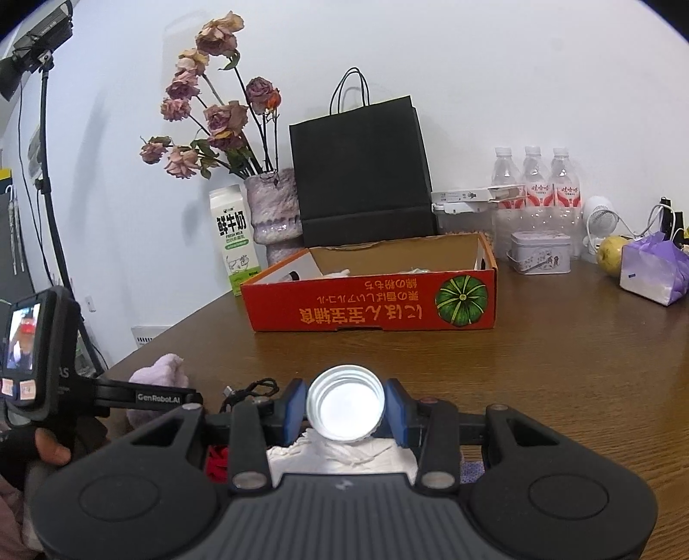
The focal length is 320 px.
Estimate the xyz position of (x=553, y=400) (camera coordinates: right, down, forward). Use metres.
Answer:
(0.164, 0.071, 0.206)

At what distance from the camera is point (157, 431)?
71 mm

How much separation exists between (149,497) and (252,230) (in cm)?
65.7

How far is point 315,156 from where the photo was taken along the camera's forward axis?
554 millimetres

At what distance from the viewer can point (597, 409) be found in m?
0.18

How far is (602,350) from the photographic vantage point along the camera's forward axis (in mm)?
242

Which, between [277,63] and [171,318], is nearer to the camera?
[277,63]

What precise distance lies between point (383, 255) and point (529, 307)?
11.06 inches

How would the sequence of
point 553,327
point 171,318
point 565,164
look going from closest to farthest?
point 553,327
point 565,164
point 171,318

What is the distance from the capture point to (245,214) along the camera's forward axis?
617 millimetres

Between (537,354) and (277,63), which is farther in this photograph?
(277,63)

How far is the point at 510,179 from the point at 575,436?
514 mm

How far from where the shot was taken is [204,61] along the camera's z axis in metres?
0.44

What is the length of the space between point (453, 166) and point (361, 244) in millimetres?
253

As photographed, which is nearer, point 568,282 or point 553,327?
point 553,327

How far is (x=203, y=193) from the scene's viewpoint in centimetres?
78.7

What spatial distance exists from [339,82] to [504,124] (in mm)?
358

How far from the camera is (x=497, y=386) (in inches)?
9.54

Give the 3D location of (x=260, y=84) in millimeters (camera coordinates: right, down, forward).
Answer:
(-152, -405, 454)

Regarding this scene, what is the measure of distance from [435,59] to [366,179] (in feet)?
1.05

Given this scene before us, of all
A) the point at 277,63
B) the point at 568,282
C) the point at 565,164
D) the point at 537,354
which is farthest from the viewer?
the point at 277,63

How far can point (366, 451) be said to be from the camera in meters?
0.13

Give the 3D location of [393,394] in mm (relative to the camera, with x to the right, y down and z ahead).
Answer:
(18, 32, 119)
